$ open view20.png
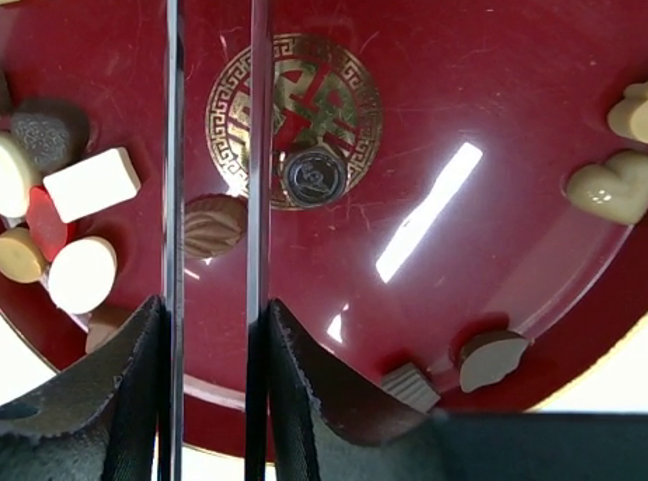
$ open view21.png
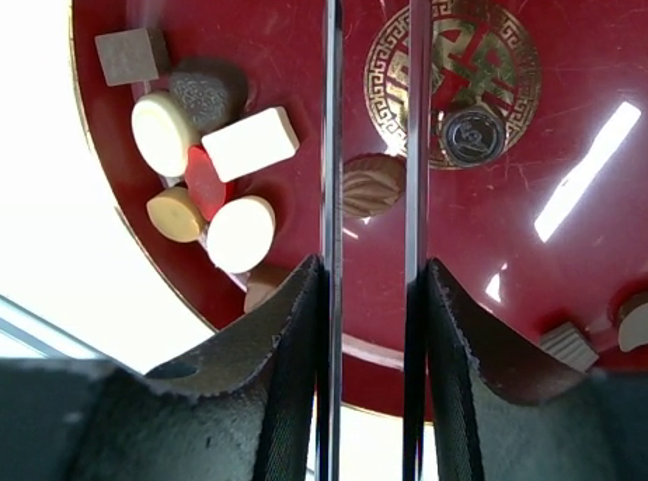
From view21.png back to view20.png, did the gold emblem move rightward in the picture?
no
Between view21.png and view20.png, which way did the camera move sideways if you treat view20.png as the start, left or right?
left
